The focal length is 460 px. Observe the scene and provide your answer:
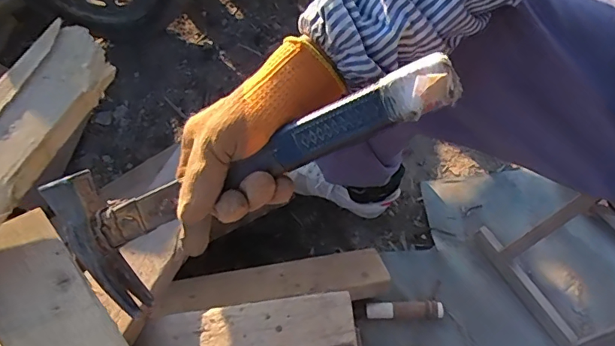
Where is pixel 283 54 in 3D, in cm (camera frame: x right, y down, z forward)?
(-1.8, -9.3, 35.6)

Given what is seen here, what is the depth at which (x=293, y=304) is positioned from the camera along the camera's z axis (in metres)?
0.543

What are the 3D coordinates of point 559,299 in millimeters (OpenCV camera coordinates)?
(444, 221, 782)

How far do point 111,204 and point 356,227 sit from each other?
56.2 centimetres

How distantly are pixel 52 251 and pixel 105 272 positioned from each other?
144mm

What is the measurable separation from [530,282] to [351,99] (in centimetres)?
64.7

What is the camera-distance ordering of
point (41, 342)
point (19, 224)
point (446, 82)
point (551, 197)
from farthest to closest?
point (551, 197) > point (19, 224) > point (41, 342) > point (446, 82)

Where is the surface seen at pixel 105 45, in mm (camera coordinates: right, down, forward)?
(-481, -307, 1114)

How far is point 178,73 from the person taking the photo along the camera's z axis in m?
1.091

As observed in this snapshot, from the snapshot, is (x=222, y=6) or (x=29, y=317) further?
(x=222, y=6)

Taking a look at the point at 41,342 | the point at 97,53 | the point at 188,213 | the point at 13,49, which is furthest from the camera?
the point at 13,49

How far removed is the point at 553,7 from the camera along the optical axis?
15.62 inches

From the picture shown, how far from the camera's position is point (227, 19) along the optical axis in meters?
1.148

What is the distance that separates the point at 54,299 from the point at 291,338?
0.817 ft

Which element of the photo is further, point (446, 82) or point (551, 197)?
point (551, 197)

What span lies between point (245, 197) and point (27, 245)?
28.8 centimetres

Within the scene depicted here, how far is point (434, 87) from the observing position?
311mm

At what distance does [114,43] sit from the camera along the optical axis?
1114 mm

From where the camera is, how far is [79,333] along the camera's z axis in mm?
466

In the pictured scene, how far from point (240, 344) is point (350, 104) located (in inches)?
13.13

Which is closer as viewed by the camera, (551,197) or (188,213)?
(188,213)

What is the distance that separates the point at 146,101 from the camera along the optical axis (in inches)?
42.12

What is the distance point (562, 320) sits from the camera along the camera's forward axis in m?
0.764
